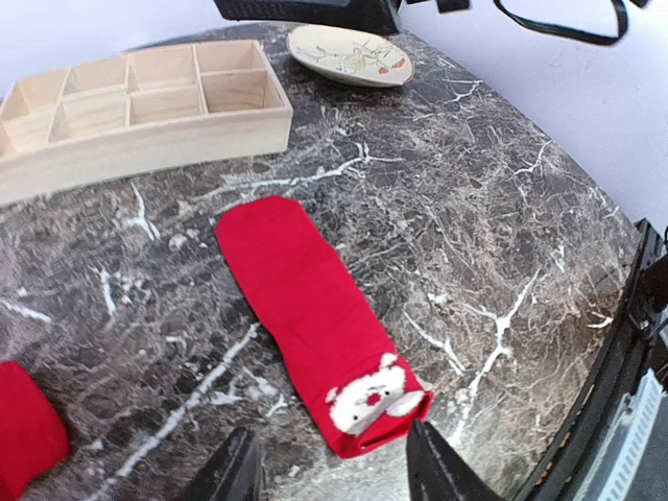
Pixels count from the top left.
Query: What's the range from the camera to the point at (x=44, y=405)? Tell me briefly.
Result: The point at (x=44, y=405) lies at roughly 6.7 in from the camera.
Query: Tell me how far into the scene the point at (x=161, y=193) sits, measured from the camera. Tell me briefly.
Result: From where the picture was taken, the point at (x=161, y=193) is about 11.7 in away.
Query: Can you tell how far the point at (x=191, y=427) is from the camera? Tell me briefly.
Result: The estimated depth of the point at (x=191, y=427) from the camera is 8.0 in.
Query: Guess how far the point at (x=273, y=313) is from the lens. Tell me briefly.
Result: The point at (x=273, y=313) appears at a camera distance of 10.0 in.
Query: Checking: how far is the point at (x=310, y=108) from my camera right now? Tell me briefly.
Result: The z-distance from the camera to the point at (x=310, y=108) is 16.0 in.
